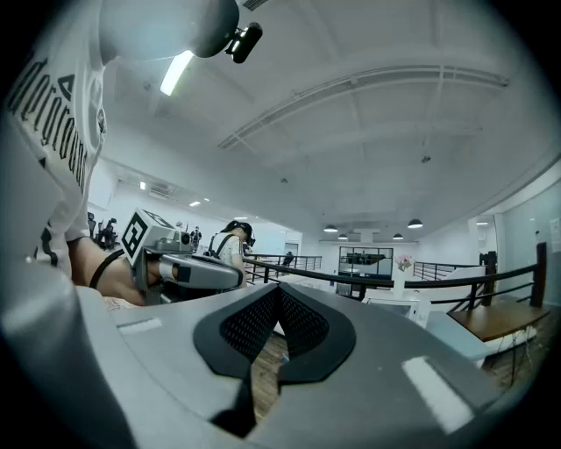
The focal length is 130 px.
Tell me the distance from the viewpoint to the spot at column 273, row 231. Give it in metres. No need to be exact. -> 5.9 metres
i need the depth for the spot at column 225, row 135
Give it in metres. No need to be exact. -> 2.4 metres
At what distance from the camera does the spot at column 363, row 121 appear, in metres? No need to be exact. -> 1.9 metres
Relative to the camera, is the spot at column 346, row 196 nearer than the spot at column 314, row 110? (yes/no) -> no
